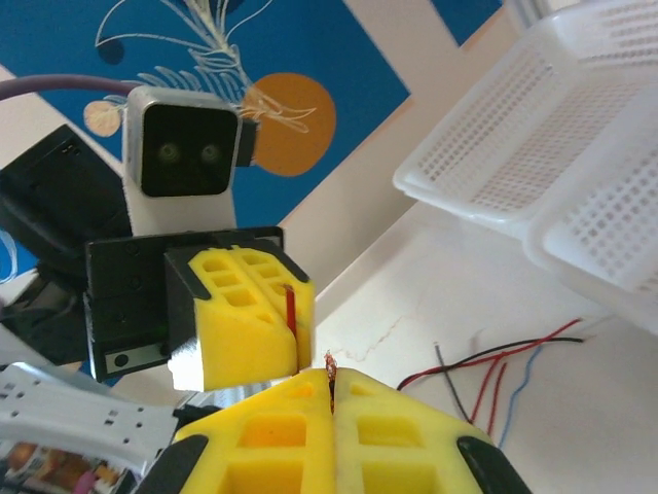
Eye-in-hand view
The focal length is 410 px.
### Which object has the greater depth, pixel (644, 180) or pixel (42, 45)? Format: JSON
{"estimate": "pixel (42, 45)"}

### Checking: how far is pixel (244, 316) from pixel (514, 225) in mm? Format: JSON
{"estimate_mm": 316}

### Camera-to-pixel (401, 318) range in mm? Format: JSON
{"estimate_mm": 542}

